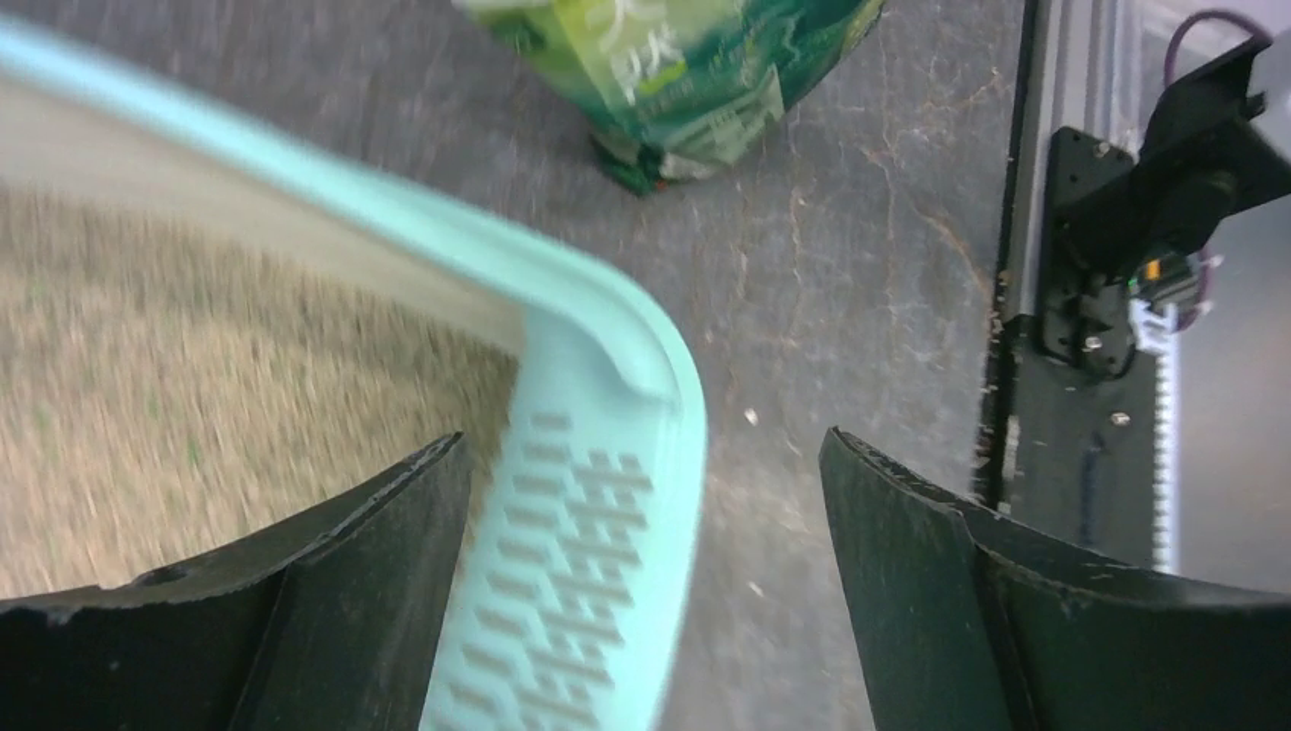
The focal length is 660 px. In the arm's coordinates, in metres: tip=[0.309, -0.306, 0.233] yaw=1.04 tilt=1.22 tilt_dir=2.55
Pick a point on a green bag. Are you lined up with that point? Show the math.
Green bag: at (684, 72)
Spot straight below the gripper: (602, 511)
Error right in the image ~ 0.029 m
Error up in the image ~ 0.188 m
Image right, in the arm's axes = (cos(yaw), sin(yaw)) = (cos(1.04), sin(1.04)) = (0.506, 0.862)
Image up, in the arm's axes = (-sin(yaw), cos(yaw)) = (-0.862, 0.506)
Move = error right * image right + error up * image up = 0.029 * (0.506, 0.862) + 0.188 * (-0.862, 0.506) = (-0.147, 0.120) m
Target = tip + move = (0.309, -0.306) + (-0.147, 0.120) = (0.162, -0.186) m
Length of the move = sqrt((-0.147)**2 + 0.120**2) = 0.190 m
Lined up (within 0.02 m)? 0.190 >= 0.02, so no
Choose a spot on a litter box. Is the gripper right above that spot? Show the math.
Litter box: at (557, 638)
Spot straight below the gripper: (602, 511)
Error right in the image ~ -0.015 m
Error up in the image ~ -0.046 m
Image right, in the arm's axes = (cos(yaw), sin(yaw)) = (cos(1.04), sin(1.04)) = (0.506, 0.862)
Image up, in the arm's axes = (-sin(yaw), cos(yaw)) = (-0.862, 0.506)
Move = error right * image right + error up * image up = -0.015 * (0.506, 0.862) + (-0.046) * (-0.862, 0.506) = (0.032, -0.036) m
Target = tip + move = (0.309, -0.306) + (0.032, -0.036) = (0.341, -0.342) m
Length of the move = sqrt(0.032**2 + (-0.036)**2) = 0.048 m
Lined up (within 0.02 m)? 0.048 >= 0.02, so no
